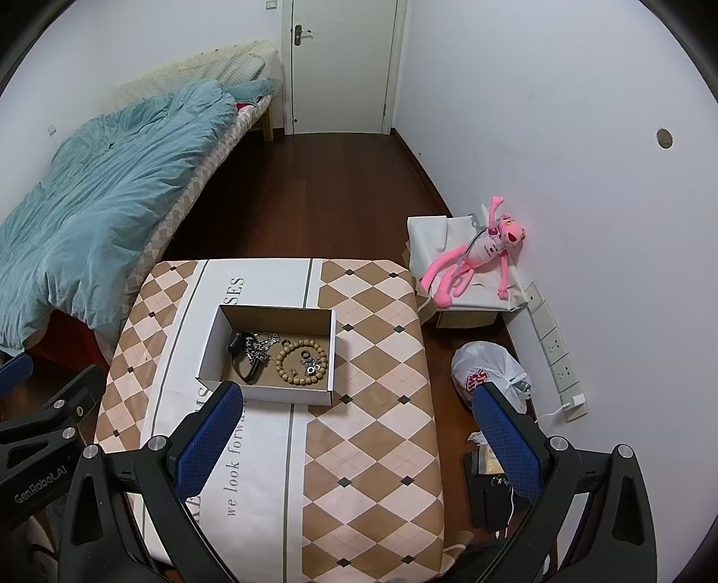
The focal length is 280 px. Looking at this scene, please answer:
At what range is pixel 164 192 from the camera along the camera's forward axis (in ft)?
1.874

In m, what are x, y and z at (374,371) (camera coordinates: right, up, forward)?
(0.025, -0.102, 0.408)

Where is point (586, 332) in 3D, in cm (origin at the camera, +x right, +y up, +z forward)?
(58.8, -7.3, 52.7)

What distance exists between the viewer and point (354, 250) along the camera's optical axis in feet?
4.009

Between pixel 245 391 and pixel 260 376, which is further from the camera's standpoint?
pixel 260 376

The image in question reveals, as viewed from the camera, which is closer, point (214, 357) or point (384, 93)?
point (214, 357)

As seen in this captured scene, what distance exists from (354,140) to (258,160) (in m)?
0.822

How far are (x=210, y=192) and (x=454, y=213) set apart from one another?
1.439 metres

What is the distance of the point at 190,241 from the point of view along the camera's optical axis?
1197mm

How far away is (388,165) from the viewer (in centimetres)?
177.1

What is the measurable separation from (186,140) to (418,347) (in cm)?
98.0

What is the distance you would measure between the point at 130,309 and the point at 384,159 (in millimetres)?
1863

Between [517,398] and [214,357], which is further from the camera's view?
[517,398]

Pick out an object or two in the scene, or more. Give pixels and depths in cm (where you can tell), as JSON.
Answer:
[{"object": "silver chain", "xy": [249, 354]}, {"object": "table", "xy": [381, 426], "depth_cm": 35.8}, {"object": "pink plush toy", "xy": [475, 251], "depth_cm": 85.7}, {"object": "wooden bead bracelet", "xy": [300, 363]}, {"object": "blue duvet", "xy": [103, 193]}, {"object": "shallow white cardboard box", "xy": [211, 345], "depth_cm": 34.8}]

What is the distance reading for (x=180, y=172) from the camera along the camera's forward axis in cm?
63.8

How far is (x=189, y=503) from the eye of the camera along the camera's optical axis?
10.09 inches

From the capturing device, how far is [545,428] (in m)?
0.649

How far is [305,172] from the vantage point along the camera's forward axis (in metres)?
1.627
